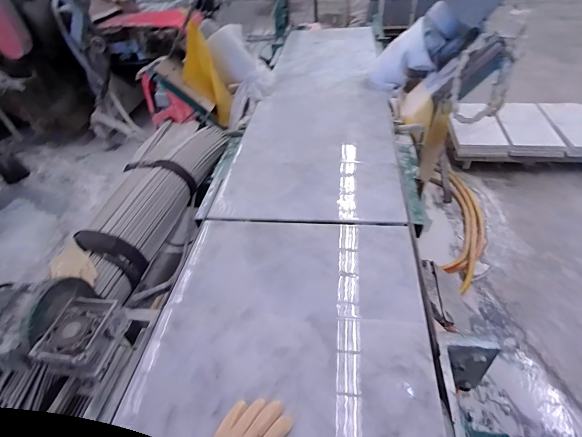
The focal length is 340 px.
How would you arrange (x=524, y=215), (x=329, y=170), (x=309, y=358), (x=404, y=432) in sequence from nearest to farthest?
(x=404, y=432) → (x=309, y=358) → (x=329, y=170) → (x=524, y=215)

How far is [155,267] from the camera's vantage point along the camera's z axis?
1303 millimetres

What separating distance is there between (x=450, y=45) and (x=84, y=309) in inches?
62.71

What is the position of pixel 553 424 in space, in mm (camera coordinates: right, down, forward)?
(892, 699, 1150)

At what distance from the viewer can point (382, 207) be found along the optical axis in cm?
101.1

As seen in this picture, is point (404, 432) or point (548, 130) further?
point (548, 130)

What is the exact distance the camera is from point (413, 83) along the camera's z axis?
1.489 meters

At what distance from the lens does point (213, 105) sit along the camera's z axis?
4.863ft

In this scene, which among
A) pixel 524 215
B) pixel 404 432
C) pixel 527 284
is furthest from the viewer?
pixel 524 215

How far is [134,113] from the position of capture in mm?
2381

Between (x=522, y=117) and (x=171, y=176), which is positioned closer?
(x=171, y=176)

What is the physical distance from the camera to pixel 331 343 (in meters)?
0.699

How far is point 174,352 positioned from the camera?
0.703 meters

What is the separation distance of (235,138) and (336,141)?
1.379ft

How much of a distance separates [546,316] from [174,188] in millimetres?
1703

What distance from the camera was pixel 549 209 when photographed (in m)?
1.955

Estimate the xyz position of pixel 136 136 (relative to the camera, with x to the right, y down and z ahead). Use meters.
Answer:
(-0.961, -0.512, 2.131)

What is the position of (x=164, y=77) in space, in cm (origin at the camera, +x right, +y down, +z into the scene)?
(-52.2, -58.2, 141.1)

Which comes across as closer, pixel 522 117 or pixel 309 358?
pixel 309 358

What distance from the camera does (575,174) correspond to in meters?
2.124

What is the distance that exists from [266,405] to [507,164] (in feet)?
7.403

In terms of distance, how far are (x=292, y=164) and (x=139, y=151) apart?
605mm

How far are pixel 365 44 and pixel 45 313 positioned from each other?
6.662 feet
